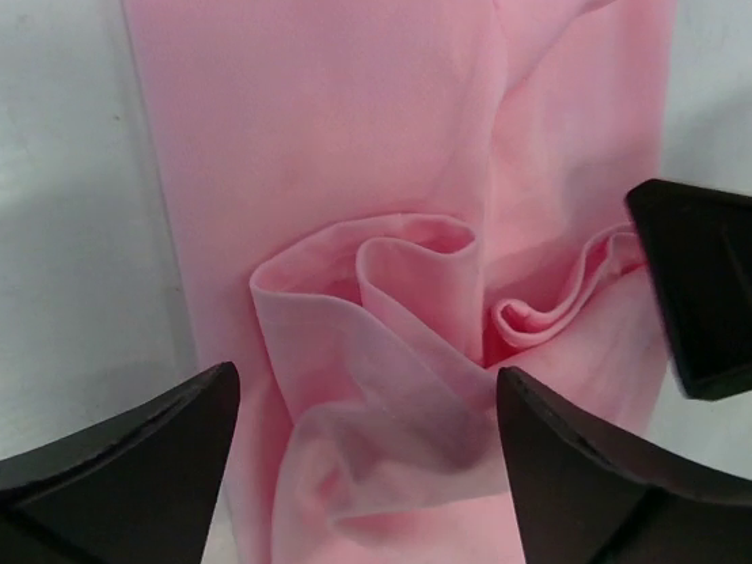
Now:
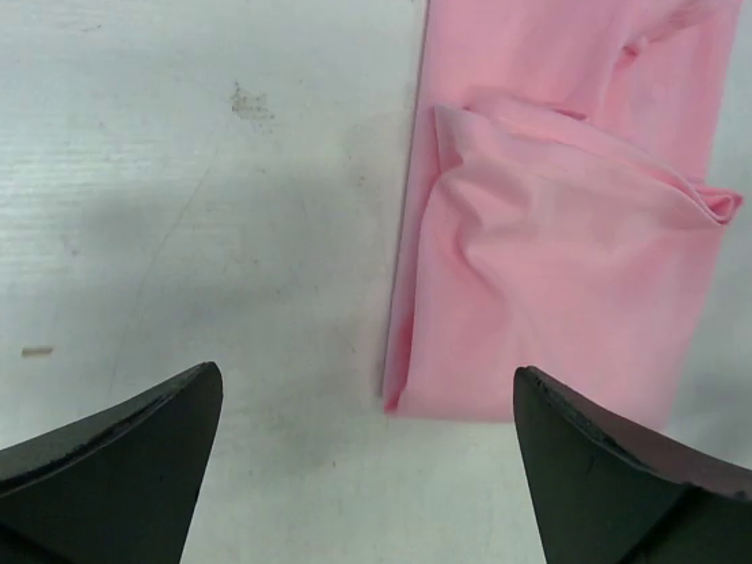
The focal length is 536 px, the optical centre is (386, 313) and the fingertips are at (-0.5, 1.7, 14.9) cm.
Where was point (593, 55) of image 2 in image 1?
[455, 124]
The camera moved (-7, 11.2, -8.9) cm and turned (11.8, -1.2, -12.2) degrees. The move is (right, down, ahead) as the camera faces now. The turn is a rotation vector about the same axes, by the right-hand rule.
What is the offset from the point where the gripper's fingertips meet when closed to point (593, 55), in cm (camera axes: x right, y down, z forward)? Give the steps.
Same point in image 1: (455, 124)
Lens distortion: small
With the camera's turn undone = (455, 124) rotated by (-11.8, 1.2, 12.2) degrees = (488, 259)
Shift in y = 259 - 55 = 204 px
Pixels from centre = 259 - 313 = -54 px
Depth = (focal length * move down - pixels from centre * move ahead) / shift = (536 * 11.2 - (-54) * (-8.9)) / 204 = (6003.2 - 480.6) / 204 = 5522.6 / 204 = 27.1 cm
Right of the camera ≈ 10.6 cm
Down from the camera ≈ -13.2 cm
From the fingertips = (right, down, depth) - fingertips = (10.6, -13.2, 27.1) - (-0.5, 1.7, 14.9) = (11.1, -14.9, 12.2) cm
Between the fingers? no
